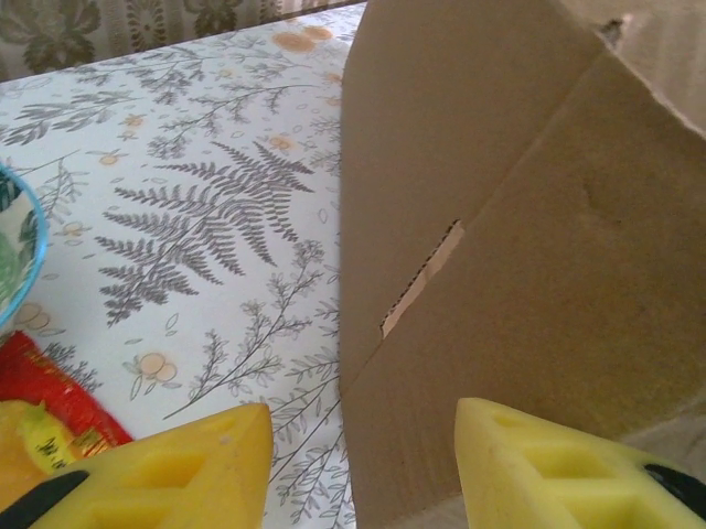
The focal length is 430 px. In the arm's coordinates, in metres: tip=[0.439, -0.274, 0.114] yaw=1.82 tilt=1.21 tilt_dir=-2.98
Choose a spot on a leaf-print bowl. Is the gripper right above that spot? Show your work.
Leaf-print bowl: at (23, 223)
Where the gripper would land: (313, 522)
Gap right in the image ≈ -0.120 m
Gap up in the image ≈ 0.081 m
Image right, in the arm's axes = (cos(yaw), sin(yaw)) = (cos(1.82), sin(1.82)) = (-0.247, 0.969)
Image up, in the arm's axes = (-sin(yaw), cos(yaw)) = (-0.969, -0.247)
Move = gap right × image right + gap up × image up = -0.120 × (-0.247, 0.969) + 0.081 × (-0.969, -0.247) = (-0.049, -0.136) m
Target = tip + move = (0.439, -0.274) + (-0.049, -0.136) = (0.390, -0.410) m
Length of the move = √((-0.049)² + (-0.136)²) = 0.145 m
Lined up (within 0.02 m)? 0.145 ≥ 0.02, so no
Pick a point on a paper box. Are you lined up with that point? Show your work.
Paper box: at (523, 230)
Where the gripper would land: (313, 522)
Gap right in the image ≈ 0.030 m
Gap up in the image ≈ 0.033 m
Image right, in the arm's axes = (cos(yaw), sin(yaw)) = (cos(1.82), sin(1.82)) = (-0.247, 0.969)
Image up, in the arm's axes = (-sin(yaw), cos(yaw)) = (-0.969, -0.247)
Move = gap right × image right + gap up × image up = 0.030 × (-0.247, 0.969) + 0.033 × (-0.969, -0.247) = (-0.039, 0.021) m
Target = tip + move = (0.439, -0.274) + (-0.039, 0.021) = (0.400, -0.253) m
Length of the move = √((-0.039)² + 0.021²) = 0.044 m
Lined up (within 0.02 m)? 0.044 ≥ 0.02, so no
